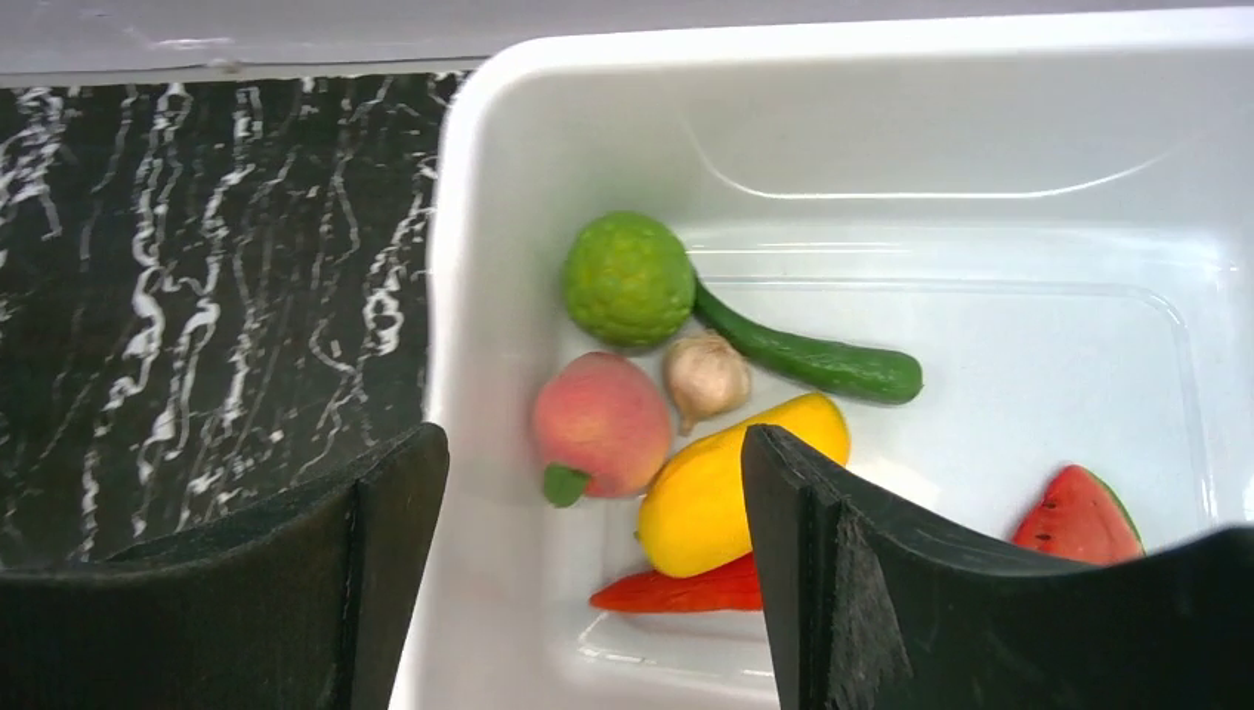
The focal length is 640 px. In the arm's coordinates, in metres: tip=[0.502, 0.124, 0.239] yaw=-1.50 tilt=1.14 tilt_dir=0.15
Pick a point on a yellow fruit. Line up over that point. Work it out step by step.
Yellow fruit: pixel (694, 518)
Going straight down, the gripper lands at: (659, 483)
Offset right in the image: about 0.017 m
Offset up in the image: about -0.017 m
Image right, in the arm's axes = (cos(yaw), sin(yaw)) = (cos(-1.50), sin(-1.50)) = (0.071, -0.997)
Image up, in the arm's axes = (-sin(yaw), cos(yaw)) = (0.997, 0.071)
Move = offset right * image right + offset up * image up = 0.017 * (0.071, -0.997) + (-0.017) * (0.997, 0.071) = (-0.016, -0.018) m
Target = tip + move = (0.502, 0.124) + (-0.016, -0.018) = (0.486, 0.106) m
Length of the move = sqrt((-0.016)^2 + (-0.018)^2) = 0.024 m
Lined up already (within 0.02 m)? 0.024 >= 0.02, so no
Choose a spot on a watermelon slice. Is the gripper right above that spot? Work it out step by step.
Watermelon slice: pixel (1077, 525)
Going straight down, the gripper lands at: (659, 483)
Offset right in the image: about 0.204 m
Offset up in the image: about -0.022 m
Image right, in the arm's axes = (cos(yaw), sin(yaw)) = (cos(-1.50), sin(-1.50)) = (0.071, -0.997)
Image up, in the arm's axes = (-sin(yaw), cos(yaw)) = (0.997, 0.071)
Move = offset right * image right + offset up * image up = 0.204 * (0.071, -0.997) + (-0.022) * (0.997, 0.071) = (-0.007, -0.205) m
Target = tip + move = (0.502, 0.124) + (-0.007, -0.205) = (0.495, -0.081) m
Length of the move = sqrt((-0.007)^2 + (-0.205)^2) = 0.205 m
Lined up (within 0.02 m)? 0.205 >= 0.02, so no
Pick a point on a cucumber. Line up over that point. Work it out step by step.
Cucumber: pixel (868, 373)
Going straight down, the gripper lands at: (659, 483)
Offset right in the image: about 0.109 m
Offset up in the image: about 0.055 m
Image right, in the arm's axes = (cos(yaw), sin(yaw)) = (cos(-1.50), sin(-1.50)) = (0.071, -0.997)
Image up, in the arm's axes = (-sin(yaw), cos(yaw)) = (0.997, 0.071)
Move = offset right * image right + offset up * image up = 0.109 * (0.071, -0.997) + 0.055 * (0.997, 0.071) = (0.063, -0.105) m
Target = tip + move = (0.502, 0.124) + (0.063, -0.105) = (0.565, 0.019) m
Length of the move = sqrt(0.063^2 + (-0.105)^2) = 0.122 m
Lined up already (within 0.02 m)? 0.122 >= 0.02, so no
